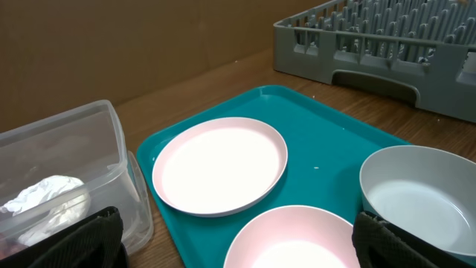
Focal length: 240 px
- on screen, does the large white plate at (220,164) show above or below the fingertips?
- The large white plate at (220,164) appears above the fingertips in the photo.
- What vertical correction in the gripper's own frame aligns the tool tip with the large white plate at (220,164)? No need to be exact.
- Shift 0.12 metres down.
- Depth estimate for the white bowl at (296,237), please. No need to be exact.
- 0.23 metres, roughly.
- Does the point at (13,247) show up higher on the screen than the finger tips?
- No.
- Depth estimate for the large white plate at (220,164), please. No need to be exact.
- 0.35 metres, roughly.
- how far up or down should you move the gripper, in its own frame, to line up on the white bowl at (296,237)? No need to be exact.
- That's 0.11 metres down, gripper frame.
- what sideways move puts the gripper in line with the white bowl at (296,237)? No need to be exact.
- That's 0.06 metres right.
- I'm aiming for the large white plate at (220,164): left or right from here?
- left
